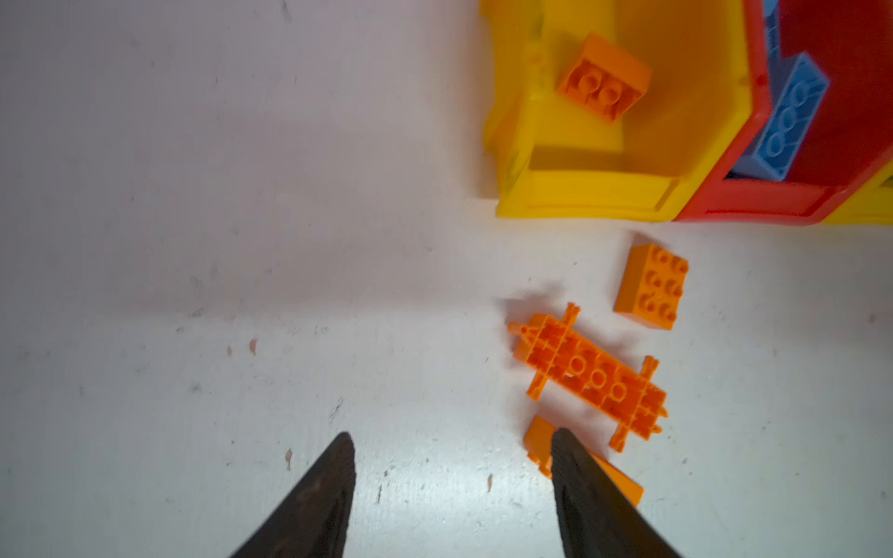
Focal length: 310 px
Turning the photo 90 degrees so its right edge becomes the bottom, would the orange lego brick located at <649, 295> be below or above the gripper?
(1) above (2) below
2
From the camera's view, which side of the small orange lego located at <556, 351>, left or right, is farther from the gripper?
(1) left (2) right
2
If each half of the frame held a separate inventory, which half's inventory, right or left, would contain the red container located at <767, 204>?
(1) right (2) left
1
